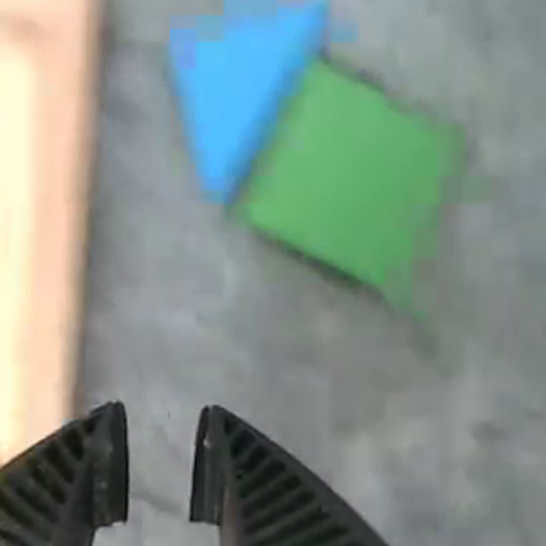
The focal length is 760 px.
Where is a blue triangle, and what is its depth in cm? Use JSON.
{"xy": [239, 63], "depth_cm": 15.6}
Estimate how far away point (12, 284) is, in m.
0.16
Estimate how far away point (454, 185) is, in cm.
17.0
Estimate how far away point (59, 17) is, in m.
0.15
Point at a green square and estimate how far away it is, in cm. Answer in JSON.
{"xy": [346, 185], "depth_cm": 16.0}
